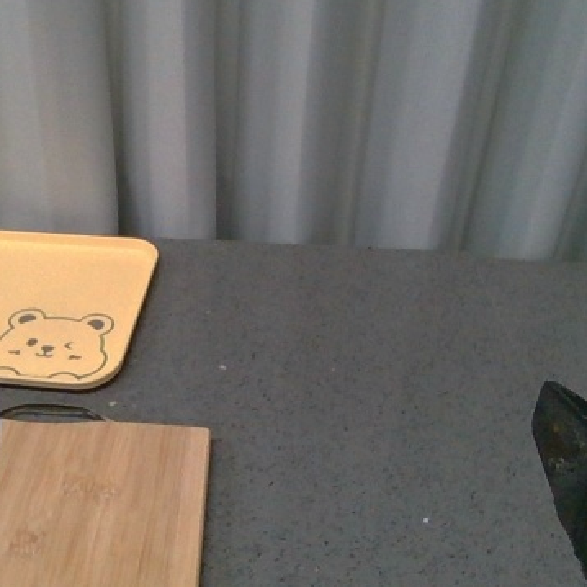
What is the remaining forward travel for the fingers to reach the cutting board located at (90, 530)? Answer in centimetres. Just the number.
17.2

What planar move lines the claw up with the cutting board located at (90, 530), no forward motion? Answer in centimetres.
left by 7.2 and down by 26.3

